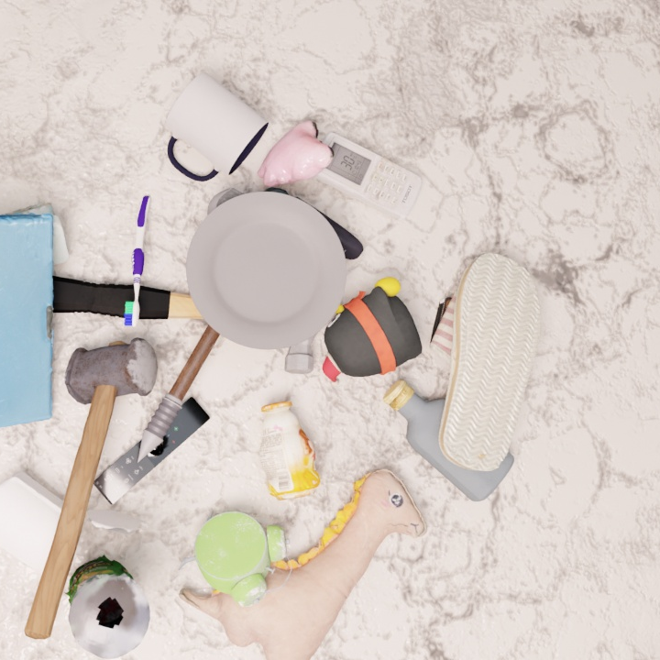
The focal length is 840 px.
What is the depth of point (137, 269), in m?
0.962
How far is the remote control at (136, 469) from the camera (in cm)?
96.2
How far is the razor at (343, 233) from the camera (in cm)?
102.0
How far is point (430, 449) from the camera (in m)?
0.967
